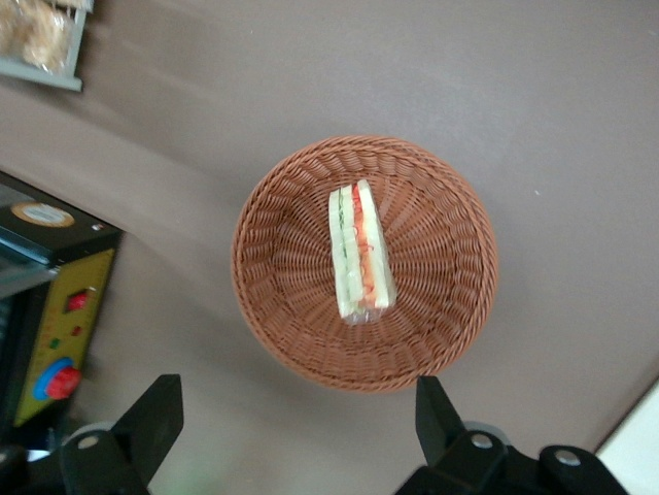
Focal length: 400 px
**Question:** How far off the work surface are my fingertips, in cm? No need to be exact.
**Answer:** 33 cm.

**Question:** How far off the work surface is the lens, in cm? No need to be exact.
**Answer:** 48 cm.

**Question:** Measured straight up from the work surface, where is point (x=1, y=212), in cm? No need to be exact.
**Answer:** 10 cm.

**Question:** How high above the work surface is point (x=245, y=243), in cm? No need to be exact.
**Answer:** 5 cm.

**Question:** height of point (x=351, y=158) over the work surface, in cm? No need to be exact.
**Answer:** 4 cm.

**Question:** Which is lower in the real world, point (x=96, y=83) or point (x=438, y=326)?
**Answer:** Point (x=96, y=83).

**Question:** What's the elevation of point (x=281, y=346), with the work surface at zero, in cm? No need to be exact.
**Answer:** 5 cm.

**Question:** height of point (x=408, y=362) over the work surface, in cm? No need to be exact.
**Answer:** 4 cm.

